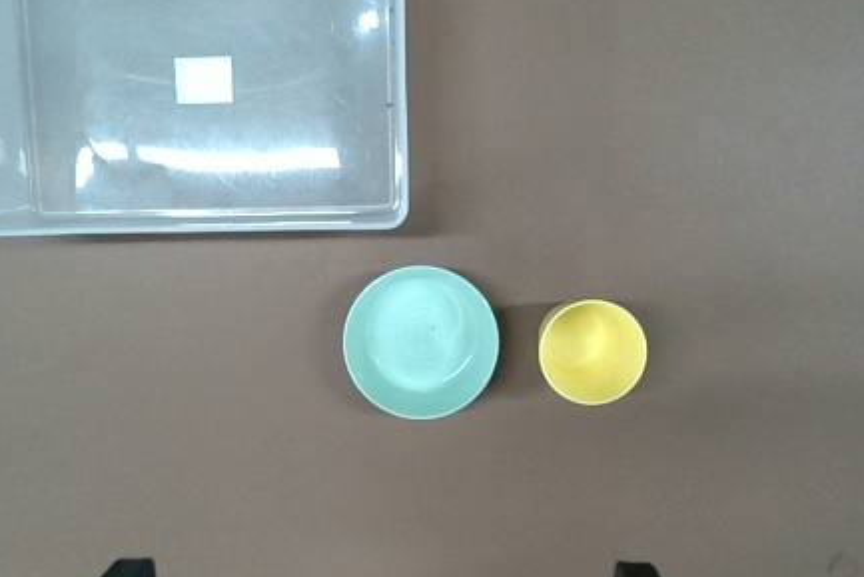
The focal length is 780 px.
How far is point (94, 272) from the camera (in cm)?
62.9
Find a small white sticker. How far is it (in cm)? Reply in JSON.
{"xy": [202, 78], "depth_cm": 61.1}
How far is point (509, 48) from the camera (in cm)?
60.8
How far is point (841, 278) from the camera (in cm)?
62.8
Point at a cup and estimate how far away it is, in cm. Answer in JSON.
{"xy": [593, 348], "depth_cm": 60.2}
